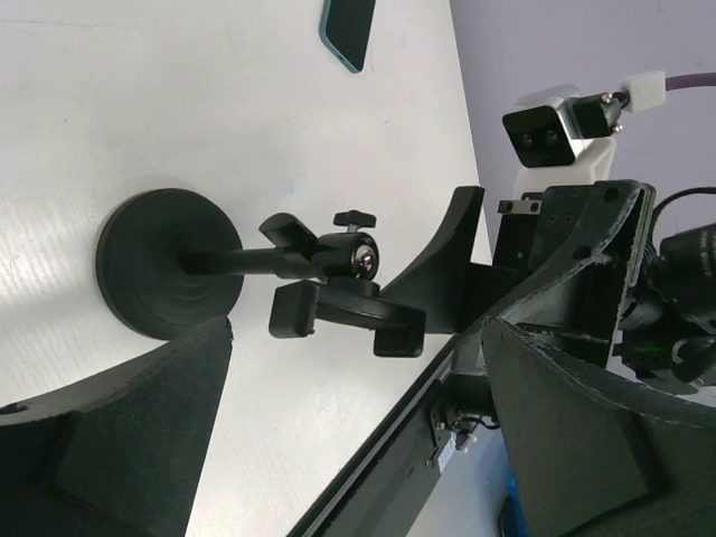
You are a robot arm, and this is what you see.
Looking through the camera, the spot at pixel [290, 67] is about 428mm away.
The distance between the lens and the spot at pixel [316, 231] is 453mm.
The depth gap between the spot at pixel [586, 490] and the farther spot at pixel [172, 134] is 247mm.
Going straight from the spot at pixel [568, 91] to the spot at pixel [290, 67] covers 275mm.
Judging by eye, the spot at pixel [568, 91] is 254mm from the camera.
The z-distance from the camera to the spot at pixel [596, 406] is 76mm.
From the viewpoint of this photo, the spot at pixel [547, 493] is 97mm away.
